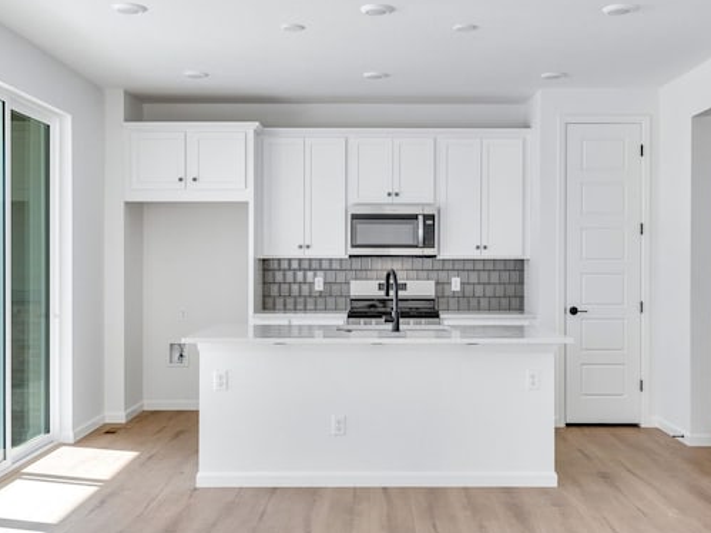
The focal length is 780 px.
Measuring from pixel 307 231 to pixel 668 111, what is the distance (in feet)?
9.88

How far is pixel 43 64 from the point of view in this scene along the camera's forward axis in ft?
16.9

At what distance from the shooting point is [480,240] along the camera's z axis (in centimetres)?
642

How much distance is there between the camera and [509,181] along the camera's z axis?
640cm

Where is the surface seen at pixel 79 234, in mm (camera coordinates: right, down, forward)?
(-2031, -236, 5794)

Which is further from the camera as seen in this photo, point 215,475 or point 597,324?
point 597,324

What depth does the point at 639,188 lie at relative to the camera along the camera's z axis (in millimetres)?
6131

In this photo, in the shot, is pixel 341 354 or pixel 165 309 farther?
pixel 165 309

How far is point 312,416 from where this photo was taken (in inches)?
177

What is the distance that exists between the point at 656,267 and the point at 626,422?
126 centimetres

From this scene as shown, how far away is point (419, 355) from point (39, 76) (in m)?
3.04

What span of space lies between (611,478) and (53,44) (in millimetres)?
4387

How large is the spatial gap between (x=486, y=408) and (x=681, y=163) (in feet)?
8.43

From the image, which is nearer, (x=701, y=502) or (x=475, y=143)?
(x=701, y=502)

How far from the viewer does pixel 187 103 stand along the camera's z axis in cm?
679

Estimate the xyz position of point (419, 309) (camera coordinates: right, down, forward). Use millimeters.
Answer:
(548, 370, 6620)

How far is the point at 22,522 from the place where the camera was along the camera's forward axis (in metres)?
3.91

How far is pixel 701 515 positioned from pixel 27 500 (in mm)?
3551

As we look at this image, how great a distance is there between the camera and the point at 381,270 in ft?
22.1

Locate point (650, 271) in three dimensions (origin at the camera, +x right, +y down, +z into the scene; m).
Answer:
(2.34, 0.04, 6.10)

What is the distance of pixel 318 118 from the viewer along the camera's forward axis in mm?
6794
